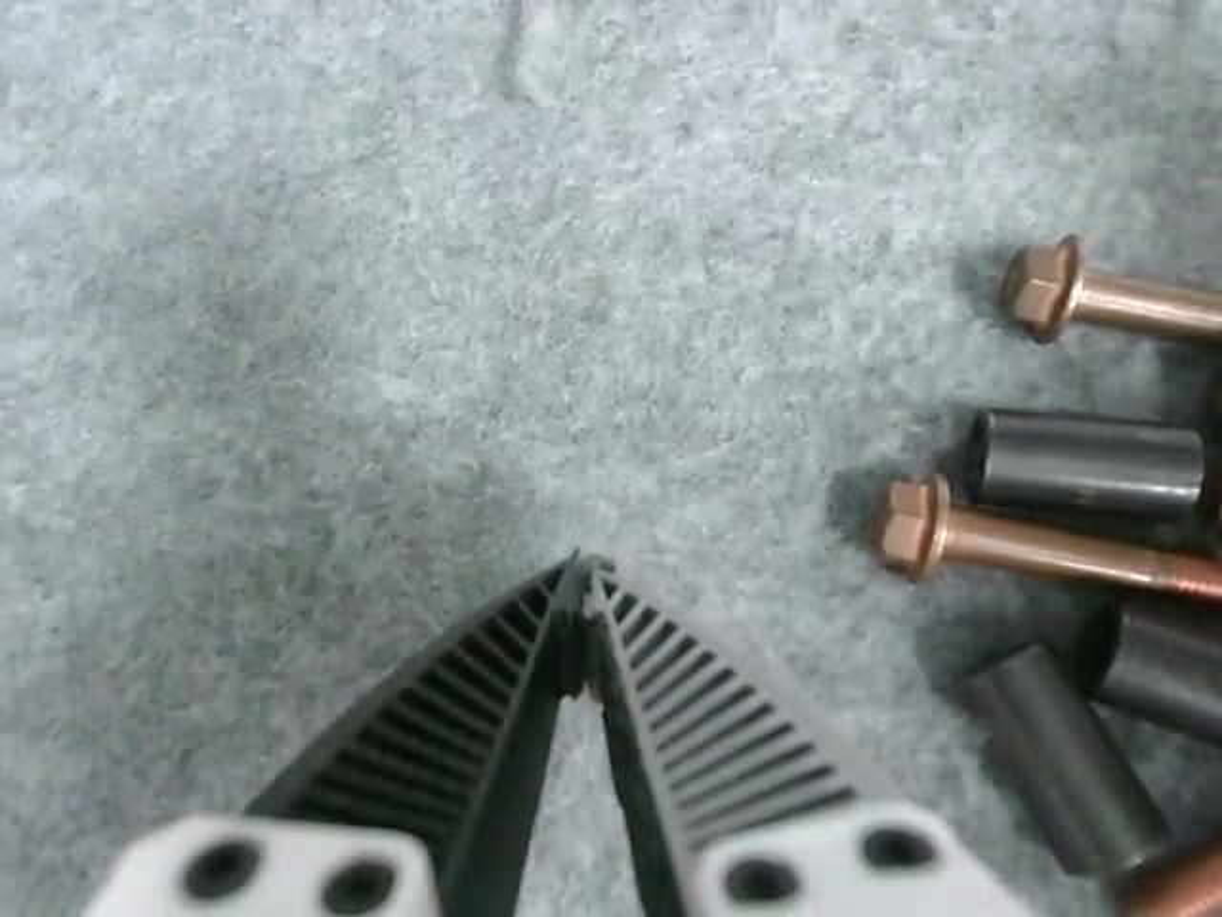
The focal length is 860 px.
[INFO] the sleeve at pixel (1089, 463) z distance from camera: 15 centimeters
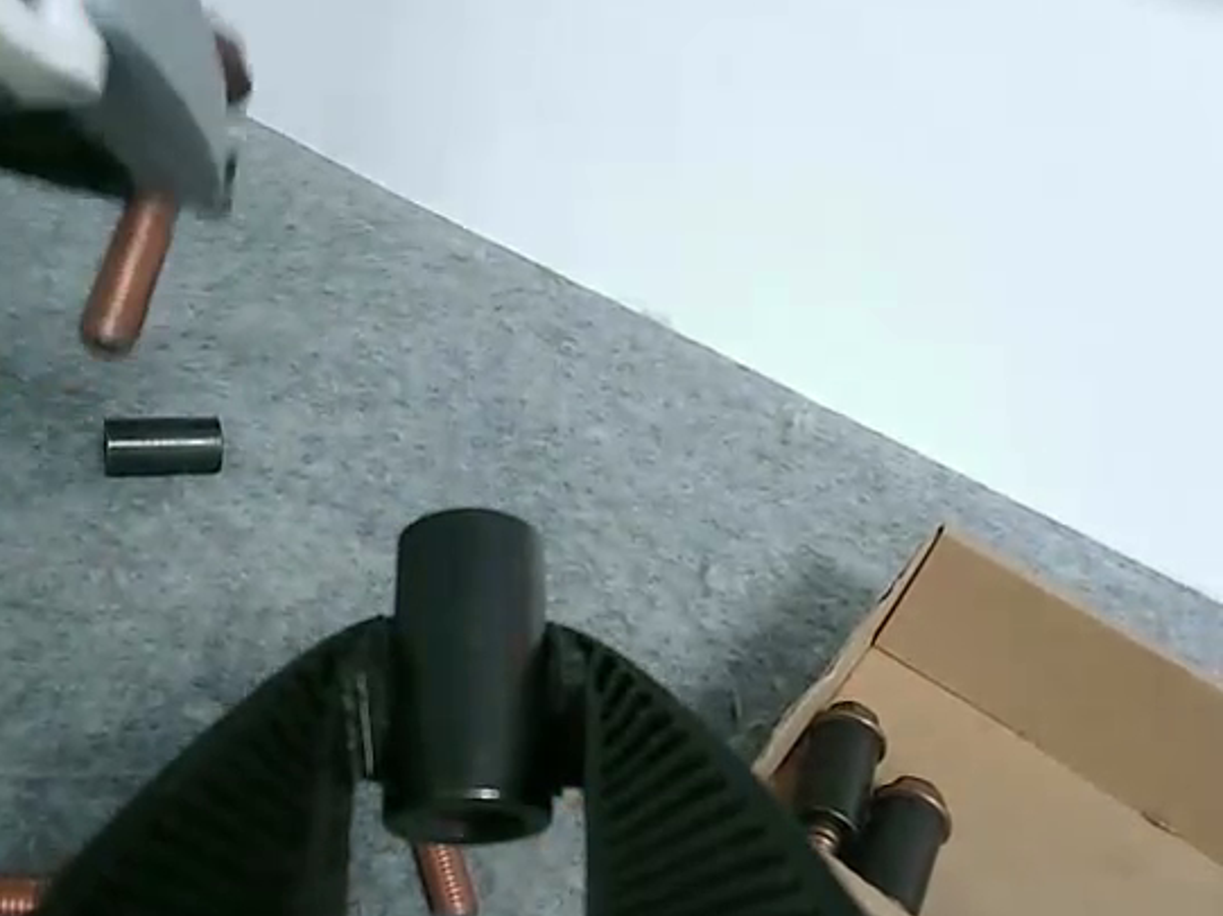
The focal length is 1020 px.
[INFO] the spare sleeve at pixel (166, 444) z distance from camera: 31 centimeters
